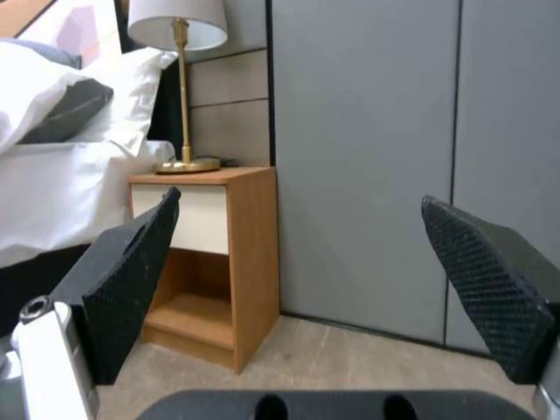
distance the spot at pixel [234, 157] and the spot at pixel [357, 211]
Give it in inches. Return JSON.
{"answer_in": 18.4}
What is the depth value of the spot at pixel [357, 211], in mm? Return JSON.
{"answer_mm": 882}
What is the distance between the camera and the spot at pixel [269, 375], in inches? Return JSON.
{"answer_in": 29.7}
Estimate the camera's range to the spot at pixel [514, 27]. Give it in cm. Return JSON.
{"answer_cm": 66.6}
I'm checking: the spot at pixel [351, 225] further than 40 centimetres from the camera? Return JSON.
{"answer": true}
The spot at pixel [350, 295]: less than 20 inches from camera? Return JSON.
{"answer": false}
